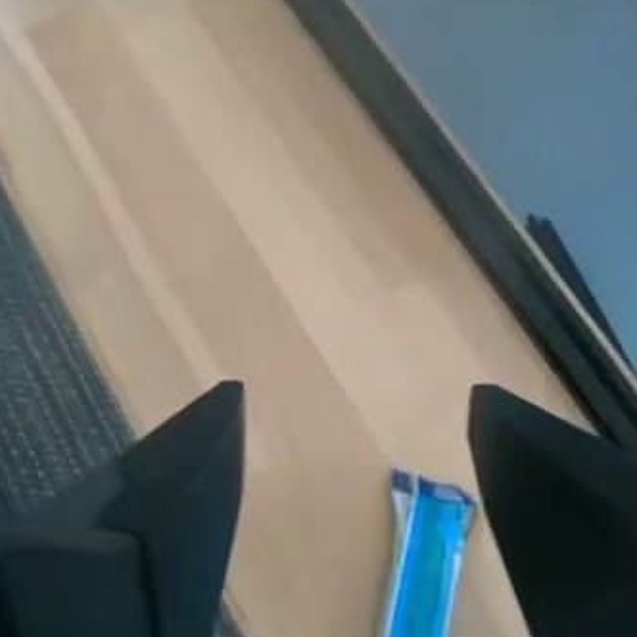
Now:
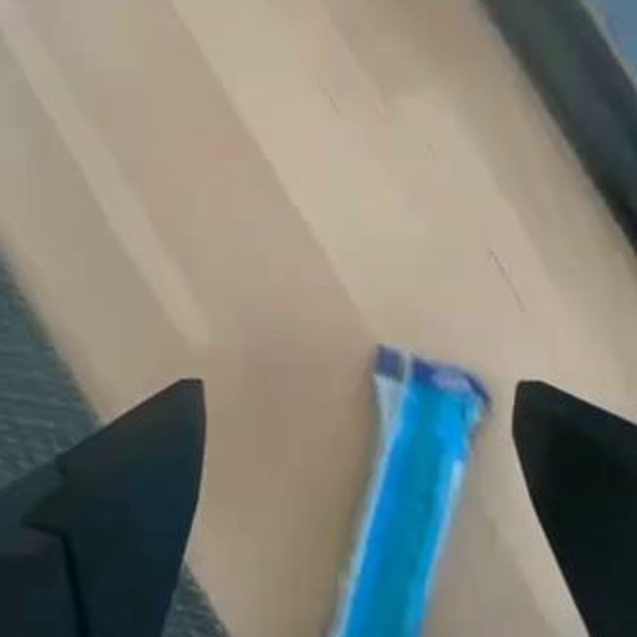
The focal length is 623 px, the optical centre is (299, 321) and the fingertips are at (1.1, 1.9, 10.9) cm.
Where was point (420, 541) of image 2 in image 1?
[431, 620]
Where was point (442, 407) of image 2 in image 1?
[442, 513]
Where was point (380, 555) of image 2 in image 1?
[403, 632]
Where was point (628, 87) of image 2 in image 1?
[545, 275]
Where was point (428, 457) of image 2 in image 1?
[435, 554]
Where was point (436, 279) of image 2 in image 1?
[431, 418]
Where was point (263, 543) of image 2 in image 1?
[311, 627]
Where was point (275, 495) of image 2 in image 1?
[320, 588]
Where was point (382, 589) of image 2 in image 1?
out of view
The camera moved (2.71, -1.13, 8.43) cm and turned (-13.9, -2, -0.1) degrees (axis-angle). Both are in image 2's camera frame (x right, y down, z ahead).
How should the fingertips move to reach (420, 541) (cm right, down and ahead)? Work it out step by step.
Match in image 1: (431, 620)
Lens distortion: small
Corrected for the turn = (431, 620) rotated by (13.9, 2, 0.1) degrees = (442, 452)
Disparity in y = 452 - 541 = -89 px
Pixels from centre = 452 - 321 = 131 px
Depth = (focal length * move down - pixels from centre * move ahead) / disparity = (623 * (-1.13) - 131 * 8.43) / (-89) = (-703.99 - 1104.33) / (-89) = -1808.32 / (-89) = 20.3 cm
Right of the camera = (x - centre x) * depth / focal length = (420 - 299) * 20.3 / 623 = 3.9 cm
Down from the camera = (y - centre y) * depth / focal length = (541 - 321) * 20.3 / 623 = 7.2 cm
From the fingertips = (right, down, depth) - fingertips = (3.9, 7.2, 20.3) - (1.1, 1.9, 10.9) = (2.8, 5.3, 9.4) cm
Would the fingertips close on that exact spot? no
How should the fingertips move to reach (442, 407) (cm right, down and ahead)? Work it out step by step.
Match in image 1: (442, 513)
Lens distortion: small
Corrected for the turn = (442, 513) rotated by (13.9, 2, 0.1) degrees = (458, 357)
Disparity in y = 357 - 407 = -50 px
Pixels from centre = 357 - 321 = 36 px
Depth = (focal length * move down - pixels from centre * move ahead) / disparity = (623 * (-1.13) - 36 * 8.43) / (-50) = (-703.99 - 303.48) / (-50) = -1007.47 / (-50) = 20.1 cm
Right of the camera = (x - centre x) * depth / focal length = (442 - 299) * 20.1 / 623 = 4.6 cm
Down from the camera = (y - centre y) * depth / focal length = (407 - 321) * 20.1 / 623 = 2.8 cm
From the fingertips = (right, down, depth) - fingertips = (4.6, 2.8, 20.1) - (1.1, 1.9, 10.9) = (3.5, 0.9, 9.2) cm
Would the fingertips close on that exact spot? no
